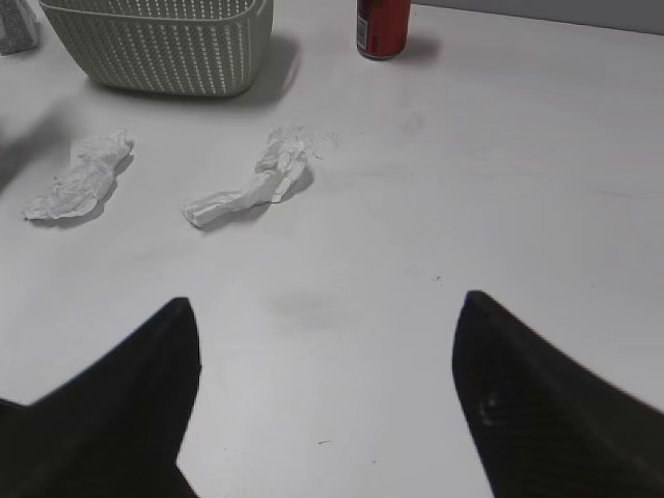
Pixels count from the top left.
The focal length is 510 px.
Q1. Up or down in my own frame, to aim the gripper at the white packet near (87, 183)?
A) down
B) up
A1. A)

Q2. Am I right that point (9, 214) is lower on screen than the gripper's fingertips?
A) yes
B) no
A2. B)

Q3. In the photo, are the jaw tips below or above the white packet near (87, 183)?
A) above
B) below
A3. B)

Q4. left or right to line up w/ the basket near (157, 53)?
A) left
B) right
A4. A)

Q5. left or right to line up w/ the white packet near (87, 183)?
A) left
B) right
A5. A)

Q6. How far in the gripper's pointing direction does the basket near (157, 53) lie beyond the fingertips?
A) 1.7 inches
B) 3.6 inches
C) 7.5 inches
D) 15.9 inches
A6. D)

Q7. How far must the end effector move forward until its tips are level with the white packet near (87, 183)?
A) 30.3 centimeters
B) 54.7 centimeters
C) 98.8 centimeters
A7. A)

